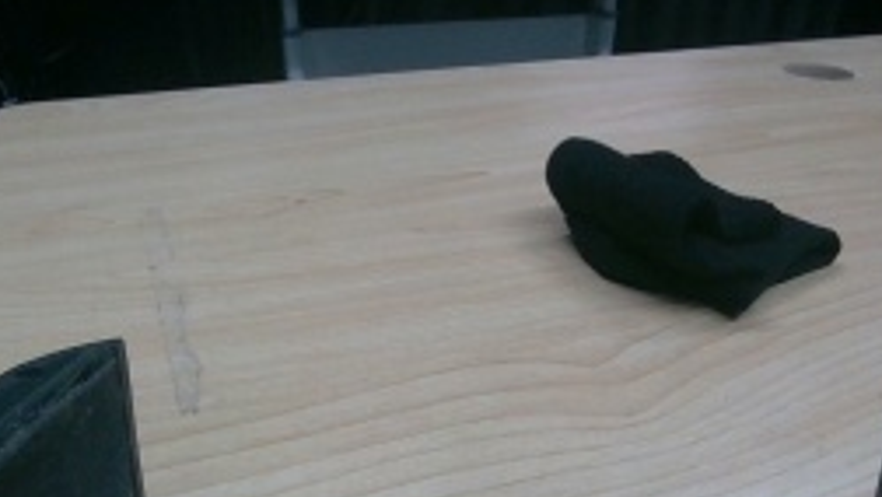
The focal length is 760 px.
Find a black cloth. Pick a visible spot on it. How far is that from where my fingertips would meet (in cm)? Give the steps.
Where the fingertips would meet: pixel (502, 397), depth ≈ 11.4 cm
Black cloth: pixel (680, 239), depth ≈ 25.5 cm
Forward = object depth - fingertip depth = 25.5 - 11.4 = 14.1 cm
Right of the fingertips ≈ 7.2 cm
Down from the fingertips ≈ -4.4 cm
Distance = √(forward² + right² + down²) = √(14.1² + 7.2² + (-4.4)²) = 16.4 cm
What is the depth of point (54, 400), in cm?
7.3
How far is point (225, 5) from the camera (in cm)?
109.6
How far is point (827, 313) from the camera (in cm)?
26.4
